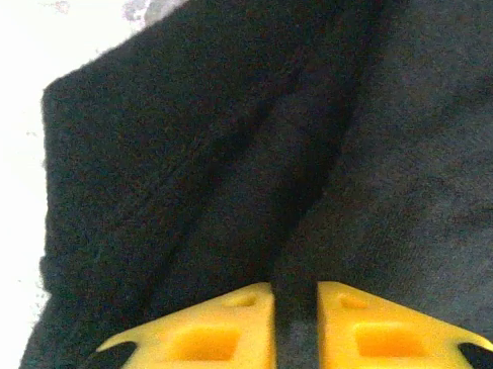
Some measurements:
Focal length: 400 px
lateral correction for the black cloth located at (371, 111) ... right
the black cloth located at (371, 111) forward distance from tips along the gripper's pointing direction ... 7 mm
